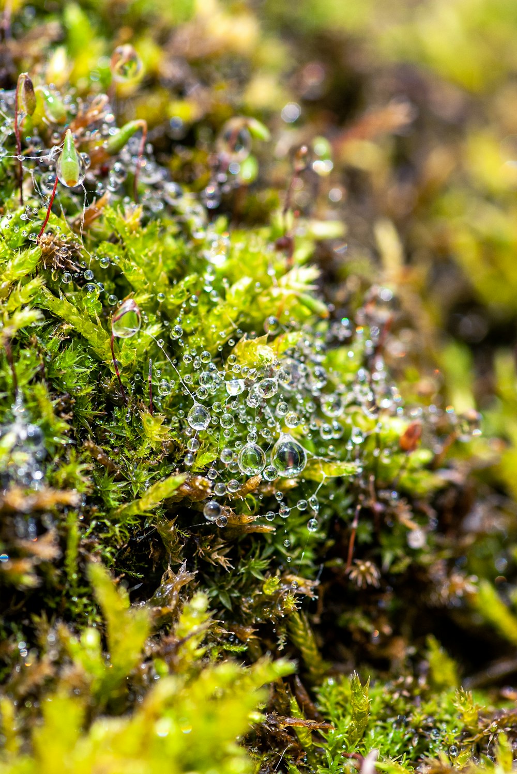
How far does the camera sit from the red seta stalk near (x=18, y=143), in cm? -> 4.3 centimeters.
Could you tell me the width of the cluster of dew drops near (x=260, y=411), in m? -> 0.015 meters.
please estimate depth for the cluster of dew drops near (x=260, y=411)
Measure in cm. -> 4.3 centimeters.
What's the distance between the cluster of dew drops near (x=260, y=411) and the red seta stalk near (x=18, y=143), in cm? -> 2.0 centimeters.
